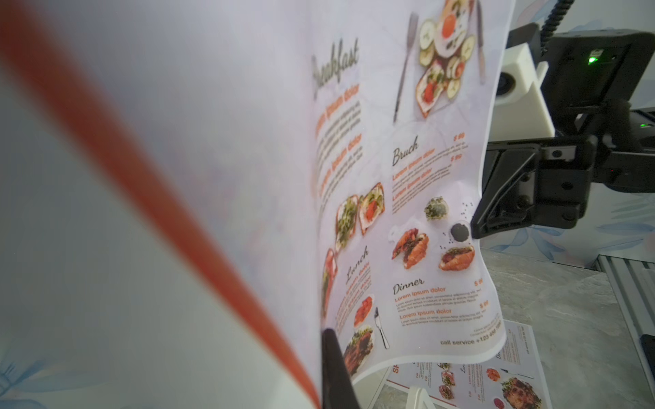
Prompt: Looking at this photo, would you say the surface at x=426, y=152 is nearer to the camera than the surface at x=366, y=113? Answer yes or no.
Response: no

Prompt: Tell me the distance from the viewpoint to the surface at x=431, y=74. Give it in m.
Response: 0.12 meters

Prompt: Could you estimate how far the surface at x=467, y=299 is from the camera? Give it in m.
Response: 0.18 meters

